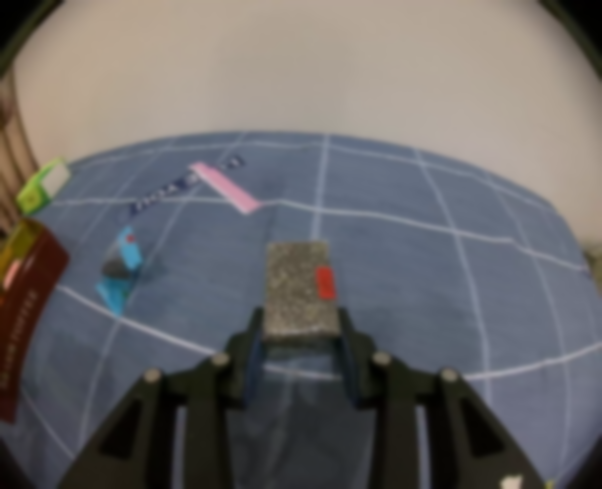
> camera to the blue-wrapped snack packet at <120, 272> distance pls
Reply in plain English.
4.9 inches from the camera.
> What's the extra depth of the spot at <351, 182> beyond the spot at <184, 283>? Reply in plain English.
It's 2.8 inches farther away.
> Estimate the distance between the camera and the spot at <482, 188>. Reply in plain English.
Depth: 9.0 inches.
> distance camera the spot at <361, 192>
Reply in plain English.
It's 8.1 inches away.
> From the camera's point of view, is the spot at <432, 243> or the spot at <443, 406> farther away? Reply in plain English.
My answer is the spot at <432, 243>.
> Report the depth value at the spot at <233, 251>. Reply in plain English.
Around 6.3 inches.
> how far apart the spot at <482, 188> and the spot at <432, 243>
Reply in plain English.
Approximately 6.6 inches.
